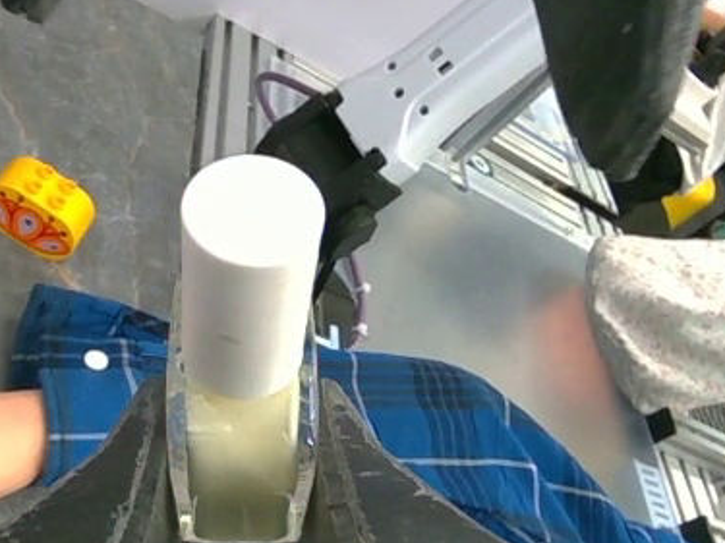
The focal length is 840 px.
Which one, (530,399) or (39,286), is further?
(530,399)

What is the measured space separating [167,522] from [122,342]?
0.363 meters

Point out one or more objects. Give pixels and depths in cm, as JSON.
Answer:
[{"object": "small bottle", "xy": [240, 470], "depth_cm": 11.3}]

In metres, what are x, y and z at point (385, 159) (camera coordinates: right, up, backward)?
(0.012, 0.066, -0.499)

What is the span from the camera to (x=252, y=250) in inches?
3.37

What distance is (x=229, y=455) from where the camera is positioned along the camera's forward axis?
4.39 inches

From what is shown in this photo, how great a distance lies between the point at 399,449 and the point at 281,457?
426 mm

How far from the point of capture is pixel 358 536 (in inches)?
3.23

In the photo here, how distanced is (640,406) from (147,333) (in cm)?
54.9

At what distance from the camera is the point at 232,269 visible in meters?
0.086

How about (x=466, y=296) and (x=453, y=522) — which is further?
(x=466, y=296)

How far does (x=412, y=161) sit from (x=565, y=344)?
0.405 metres

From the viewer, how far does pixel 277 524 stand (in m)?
0.119

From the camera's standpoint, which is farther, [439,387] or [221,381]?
[439,387]

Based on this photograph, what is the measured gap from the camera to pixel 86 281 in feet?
1.683

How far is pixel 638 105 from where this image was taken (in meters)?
0.101

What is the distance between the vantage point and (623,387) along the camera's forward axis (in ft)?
2.812

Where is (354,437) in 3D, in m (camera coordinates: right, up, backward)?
(-0.001, -0.022, -0.111)
